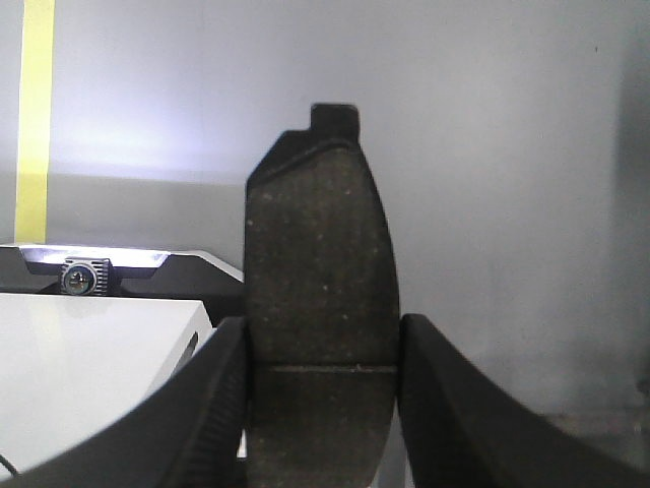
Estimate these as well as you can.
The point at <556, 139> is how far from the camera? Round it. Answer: 106 cm
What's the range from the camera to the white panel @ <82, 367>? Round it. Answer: 62 cm
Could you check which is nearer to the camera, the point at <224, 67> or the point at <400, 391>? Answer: the point at <400, 391>
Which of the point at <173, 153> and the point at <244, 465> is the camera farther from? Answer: the point at <173, 153>
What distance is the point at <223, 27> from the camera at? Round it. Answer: 104 cm
